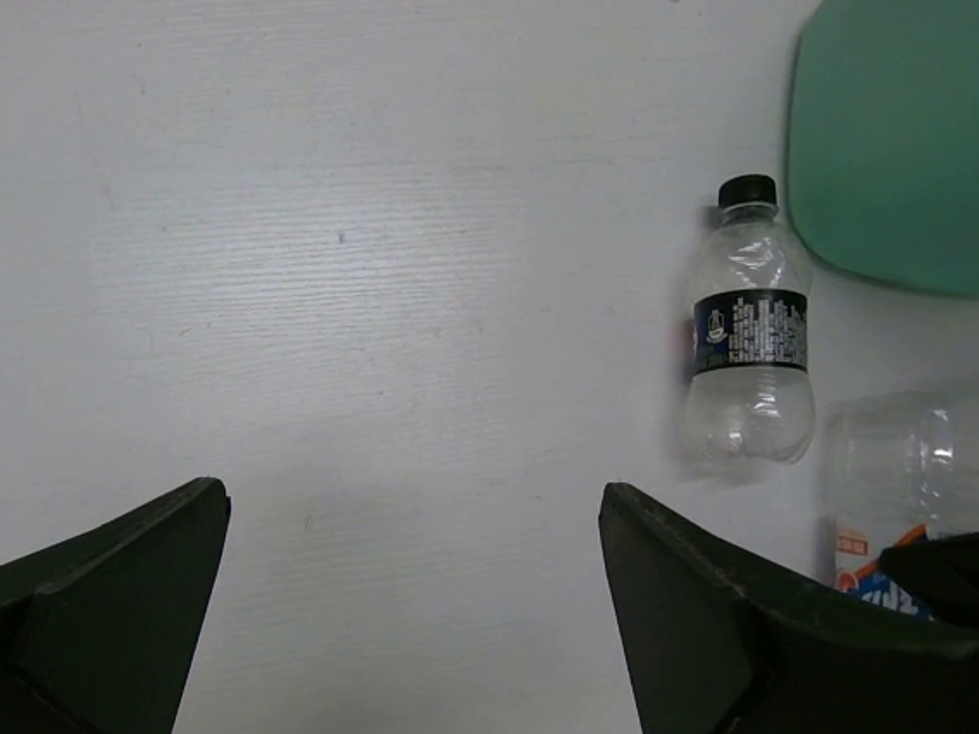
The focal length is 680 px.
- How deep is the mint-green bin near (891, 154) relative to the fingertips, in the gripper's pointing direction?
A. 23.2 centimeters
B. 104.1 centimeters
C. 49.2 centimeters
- A.
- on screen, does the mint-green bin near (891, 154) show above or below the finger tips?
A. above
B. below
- A.
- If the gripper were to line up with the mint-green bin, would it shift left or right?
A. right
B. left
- A.
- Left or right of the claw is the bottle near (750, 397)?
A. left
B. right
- B.
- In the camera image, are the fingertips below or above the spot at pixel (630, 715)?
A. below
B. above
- B.
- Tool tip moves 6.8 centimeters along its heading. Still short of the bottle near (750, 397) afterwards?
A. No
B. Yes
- B.
